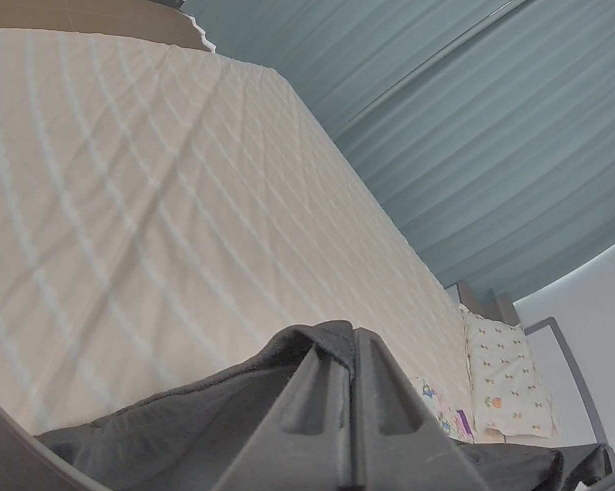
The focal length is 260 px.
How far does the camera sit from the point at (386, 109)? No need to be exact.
Close to 129 centimeters.
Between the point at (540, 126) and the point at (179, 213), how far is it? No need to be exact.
It comes to 167 centimeters.
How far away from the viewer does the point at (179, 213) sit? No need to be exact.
Somewhere near 45 centimeters.
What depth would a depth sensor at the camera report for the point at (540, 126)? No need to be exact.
I'd say 97 centimeters.
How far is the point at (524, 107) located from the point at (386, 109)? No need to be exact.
Close to 79 centimeters.
